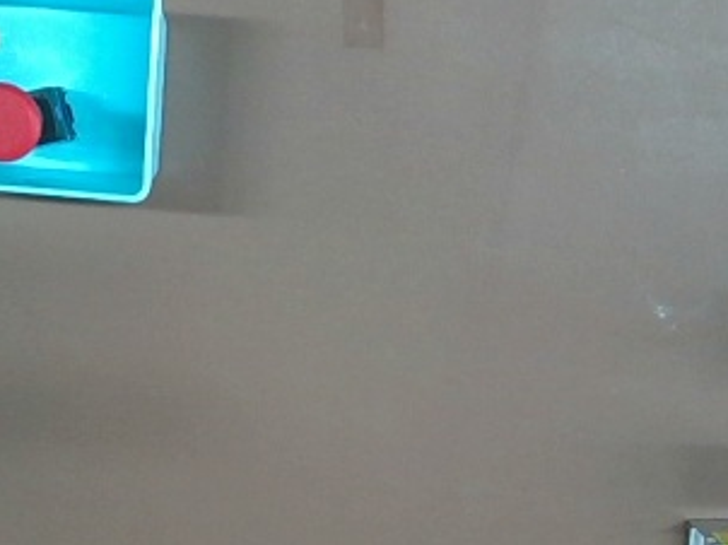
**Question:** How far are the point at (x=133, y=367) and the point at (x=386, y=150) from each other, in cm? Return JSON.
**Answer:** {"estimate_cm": 19.7}

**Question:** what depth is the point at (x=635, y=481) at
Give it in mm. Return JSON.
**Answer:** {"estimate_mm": 586}

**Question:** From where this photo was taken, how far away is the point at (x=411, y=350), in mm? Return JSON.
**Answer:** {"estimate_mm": 563}

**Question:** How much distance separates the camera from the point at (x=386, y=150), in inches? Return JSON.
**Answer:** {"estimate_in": 21.4}

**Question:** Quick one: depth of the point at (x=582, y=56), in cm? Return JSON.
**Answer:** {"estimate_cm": 54.4}

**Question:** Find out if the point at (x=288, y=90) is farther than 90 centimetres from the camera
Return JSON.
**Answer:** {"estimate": false}

